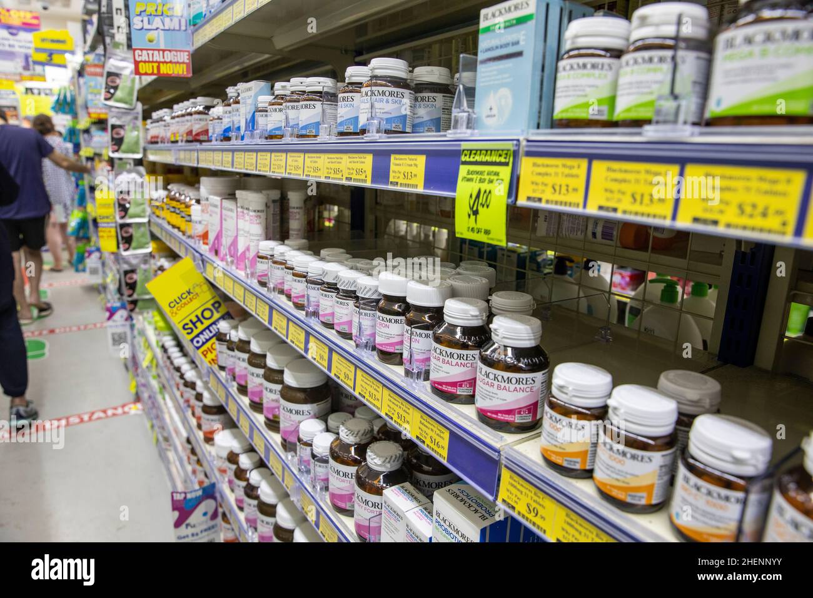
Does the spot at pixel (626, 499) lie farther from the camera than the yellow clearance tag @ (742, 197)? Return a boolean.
True
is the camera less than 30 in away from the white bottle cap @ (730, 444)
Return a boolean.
True
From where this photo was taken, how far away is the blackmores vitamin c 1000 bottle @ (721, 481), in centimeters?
46.0 cm.
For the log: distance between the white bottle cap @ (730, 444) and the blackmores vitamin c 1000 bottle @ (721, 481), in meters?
0.030 m.
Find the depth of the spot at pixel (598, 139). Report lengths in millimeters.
481 mm.
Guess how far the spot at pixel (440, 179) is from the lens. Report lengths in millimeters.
646 mm.
